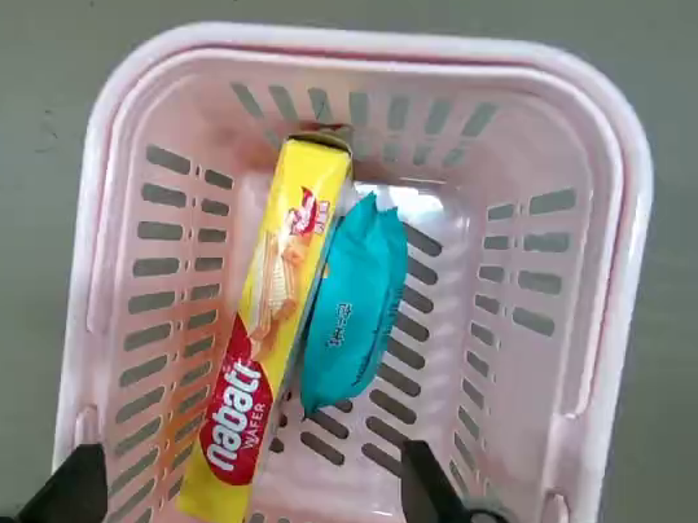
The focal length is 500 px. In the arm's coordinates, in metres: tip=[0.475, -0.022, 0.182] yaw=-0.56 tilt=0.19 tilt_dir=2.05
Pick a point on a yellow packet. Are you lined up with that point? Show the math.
Yellow packet: at (262, 334)
Spot straight below the gripper: (309, 361)
Offset right in the image ≈ -0.016 m
Offset up in the image ≈ 0.022 m
Image right, in the arm's axes = (cos(yaw), sin(yaw)) = (cos(-0.56), sin(-0.56)) = (0.847, -0.531)
Image up, in the arm's axes = (-sin(yaw), cos(yaw)) = (0.531, 0.847)
Move = offset right · image right + offset up · image up = -0.016 · (0.847, -0.531) + 0.022 · (0.531, 0.847) = (-0.002, 0.027) m
Target = tip + move = (0.475, -0.022) + (-0.002, 0.027) = (0.473, 0.005) m
Length of the move = √((-0.002)² + 0.027²) = 0.027 m
Lined up (within 0.02 m)? 0.027 ≥ 0.02, so no
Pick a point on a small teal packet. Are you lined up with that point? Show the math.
Small teal packet: at (351, 300)
Spot straight below the gripper: (309, 361)
Offset right in the image ≈ 0.025 m
Offset up in the image ≈ 0.034 m
Image right, in the arm's axes = (cos(yaw), sin(yaw)) = (cos(-0.56), sin(-0.56)) = (0.847, -0.531)
Image up, in the arm's axes = (-sin(yaw), cos(yaw)) = (0.531, 0.847)
Move = offset right · image right + offset up · image up = 0.025 · (0.847, -0.531) + 0.034 · (0.531, 0.847) = (0.039, 0.016) m
Target = tip + move = (0.475, -0.022) + (0.039, 0.016) = (0.514, -0.006) m
Length of the move = √(0.039² + 0.016²) = 0.042 m
Lined up (within 0.02 m)? 0.042 ≥ 0.02, so no
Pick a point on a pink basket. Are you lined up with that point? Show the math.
Pink basket: at (128, 255)
Spot straight below the gripper: (309, 361)
Offset right in the image ≈ -0.065 m
Offset up in the image ≈ 0.060 m
Image right, in the arm's axes = (cos(yaw), sin(yaw)) = (cos(-0.56), sin(-0.56)) = (0.847, -0.531)
Image up, in the arm's axes = (-sin(yaw), cos(yaw)) = (0.531, 0.847)
Move = offset right · image right + offset up · image up = -0.065 · (0.847, -0.531) + 0.060 · (0.531, 0.847) = (-0.023, 0.085) m
Target = tip + move = (0.475, -0.022) + (-0.023, 0.085) = (0.452, 0.063) m
Length of the move = √((-0.023)² + 0.085²) = 0.088 m
Lined up (within 0.02 m)? 0.088 ≥ 0.02, so no
